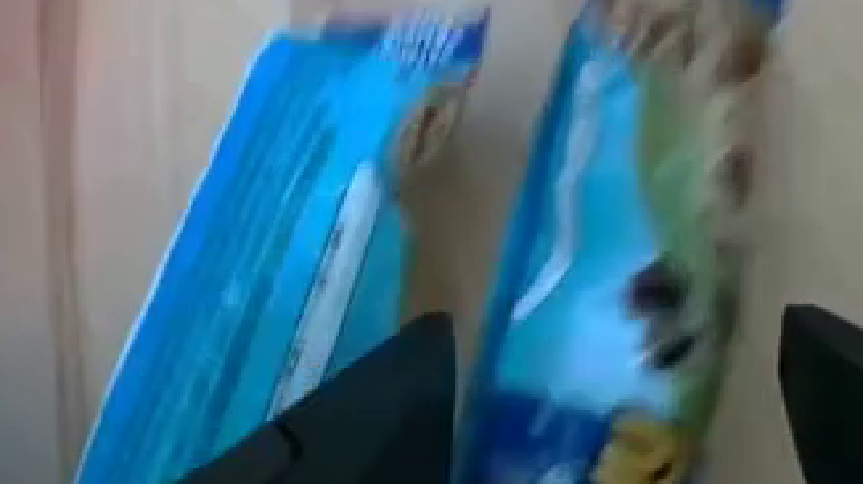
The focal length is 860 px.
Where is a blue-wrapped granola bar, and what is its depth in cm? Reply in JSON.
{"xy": [612, 297], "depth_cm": 10.2}
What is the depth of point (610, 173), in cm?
10.6
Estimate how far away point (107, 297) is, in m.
0.133
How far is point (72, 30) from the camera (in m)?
0.149
